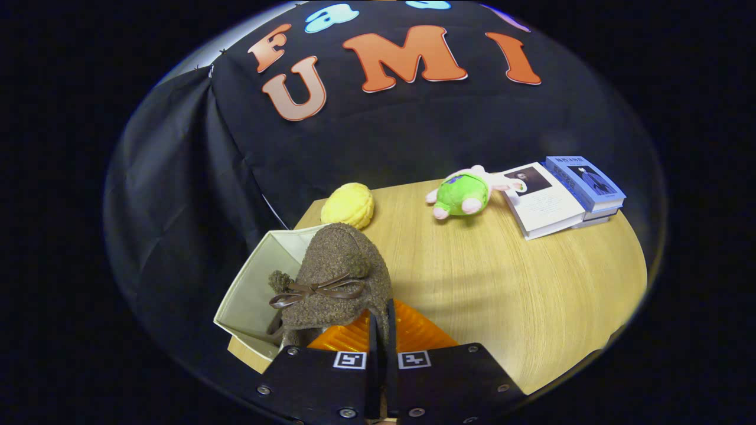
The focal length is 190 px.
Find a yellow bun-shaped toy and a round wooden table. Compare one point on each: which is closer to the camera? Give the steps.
Yellow bun-shaped toy: pixel (348, 205), depth ≈ 50.1 cm
Round wooden table: pixel (520, 295), depth ≈ 25.8 cm
Comparison: 25.8 < 50.1
Answer: round wooden table
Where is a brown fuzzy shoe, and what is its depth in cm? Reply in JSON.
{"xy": [336, 277], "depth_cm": 12.9}
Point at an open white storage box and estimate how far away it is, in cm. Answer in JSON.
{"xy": [251, 289], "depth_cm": 28.4}
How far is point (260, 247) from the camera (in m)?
0.339
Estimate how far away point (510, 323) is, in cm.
22.6
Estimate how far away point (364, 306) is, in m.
0.117
